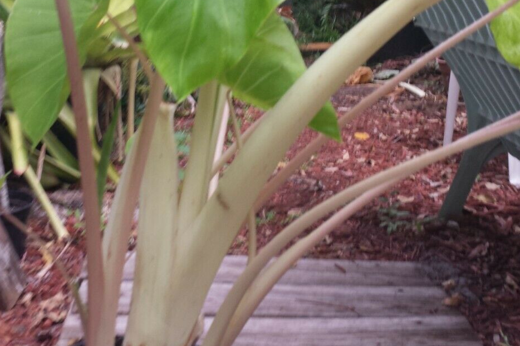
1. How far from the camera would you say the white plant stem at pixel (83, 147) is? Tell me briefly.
I'd estimate 32.4 inches.
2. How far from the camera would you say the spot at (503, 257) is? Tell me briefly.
I'd estimate 60.5 inches.
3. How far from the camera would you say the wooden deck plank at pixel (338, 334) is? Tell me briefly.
I'd estimate 50.9 inches.
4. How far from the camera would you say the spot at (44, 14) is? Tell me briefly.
I'd estimate 37.0 inches.
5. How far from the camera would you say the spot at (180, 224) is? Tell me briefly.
I'd estimate 37.0 inches.
